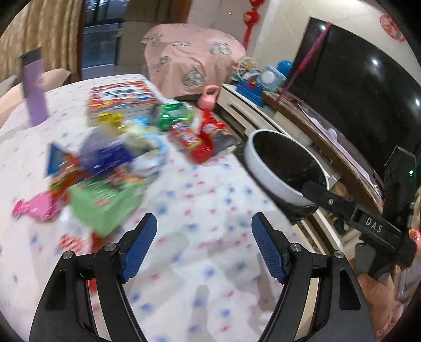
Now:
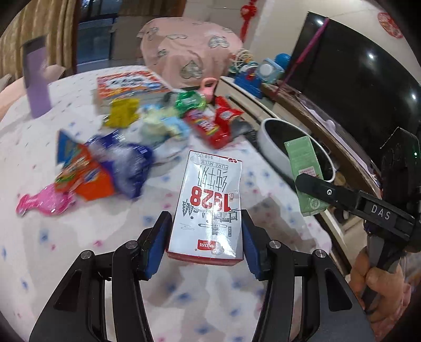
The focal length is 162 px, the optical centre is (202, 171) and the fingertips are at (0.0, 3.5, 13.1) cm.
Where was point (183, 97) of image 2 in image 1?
[169, 110]
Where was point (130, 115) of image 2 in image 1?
[115, 128]
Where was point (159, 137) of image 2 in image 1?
[139, 151]
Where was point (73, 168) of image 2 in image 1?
[63, 175]
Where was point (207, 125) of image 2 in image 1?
[189, 139]
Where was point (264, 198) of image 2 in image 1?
[243, 216]
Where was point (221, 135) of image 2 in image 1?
[203, 149]
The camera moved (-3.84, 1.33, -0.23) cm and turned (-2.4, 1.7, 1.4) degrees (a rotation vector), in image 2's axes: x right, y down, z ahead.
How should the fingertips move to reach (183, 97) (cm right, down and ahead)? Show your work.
Same point in image 1: (169, 110)
Lens distortion: small
Corrected for the turn = (169, 110) rotated by (2.4, -1.7, -1.4) degrees = (162, 103)
Disparity in x = 162 - 183 = -21 px
Pixels from centre = 162 - 202 = -40 px
Depth = (focal length * move right - pixels from centre * move ahead) / disparity = (162 * (-3.84) - (-40) * (-0.23)) / (-21) = (-622.08 - 9.2) / (-21) = -631.28 / (-21) = 30.1 cm
Right of the camera ≈ -3.8 cm
Down from the camera ≈ -14.8 cm
From the fingertips = (right, down, depth) - fingertips = (-3.8, -14.8, 30.1) - (0.0, 3.5, 13.1) = (-3.8, -18.3, 17.0) cm
If I closed now, would that point be between the fingertips? no
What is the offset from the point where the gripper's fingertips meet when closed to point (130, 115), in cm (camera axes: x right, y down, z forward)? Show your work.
Same point in image 1: (115, 128)
Lens distortion: too large to triangulate
Depth by eye ≈ 23.2 cm
Right of the camera ≈ -11.5 cm
Down from the camera ≈ -9.1 cm
From the fingertips = (right, down, depth) - fingertips = (-11.5, -9.1, 23.2) - (0.0, 3.5, 13.1) = (-11.5, -12.6, 10.1) cm
If I closed now, would that point be between the fingertips? no
